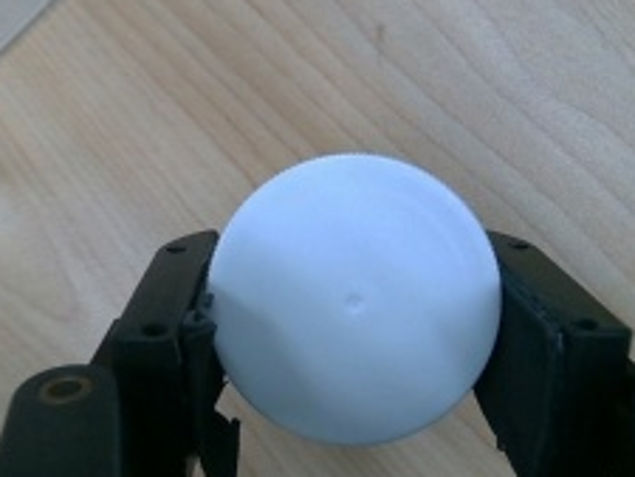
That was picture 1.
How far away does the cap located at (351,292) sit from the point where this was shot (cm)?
8.1

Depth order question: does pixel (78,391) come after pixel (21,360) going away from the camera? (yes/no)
No.

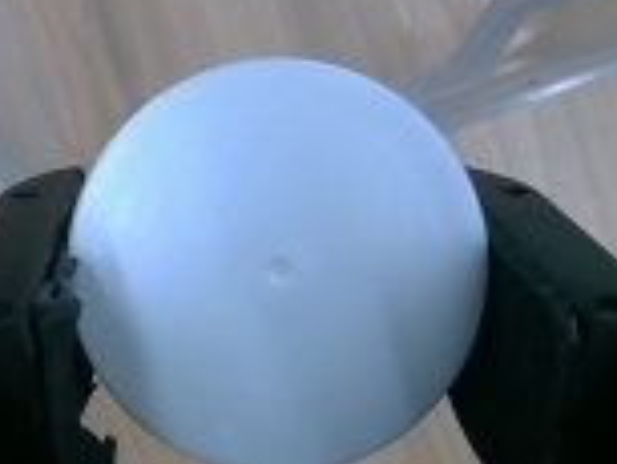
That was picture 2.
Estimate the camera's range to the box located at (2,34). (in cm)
25.5

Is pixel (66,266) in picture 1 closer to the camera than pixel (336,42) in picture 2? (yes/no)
Yes.

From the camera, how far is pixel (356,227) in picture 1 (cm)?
8.2

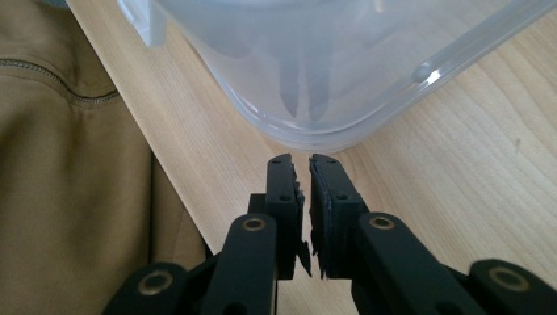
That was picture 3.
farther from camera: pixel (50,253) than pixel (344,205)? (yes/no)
Yes.

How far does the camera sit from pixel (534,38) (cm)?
18.8

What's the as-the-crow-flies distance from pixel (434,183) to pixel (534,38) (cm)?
11.6

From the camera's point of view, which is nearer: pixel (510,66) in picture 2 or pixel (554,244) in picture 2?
pixel (554,244) in picture 2

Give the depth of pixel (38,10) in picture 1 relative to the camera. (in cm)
14.6

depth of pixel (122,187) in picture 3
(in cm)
24.4

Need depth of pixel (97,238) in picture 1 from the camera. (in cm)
14.9

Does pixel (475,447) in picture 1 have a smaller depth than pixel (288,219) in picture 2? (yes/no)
No.

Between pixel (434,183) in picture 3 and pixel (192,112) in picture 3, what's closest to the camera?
pixel (434,183) in picture 3

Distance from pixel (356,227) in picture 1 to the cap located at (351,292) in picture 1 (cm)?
0.9

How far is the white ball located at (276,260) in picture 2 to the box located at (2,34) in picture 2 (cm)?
21.2

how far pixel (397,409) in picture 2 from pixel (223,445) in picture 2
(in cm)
1.5

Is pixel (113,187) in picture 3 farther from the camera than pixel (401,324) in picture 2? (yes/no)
Yes.

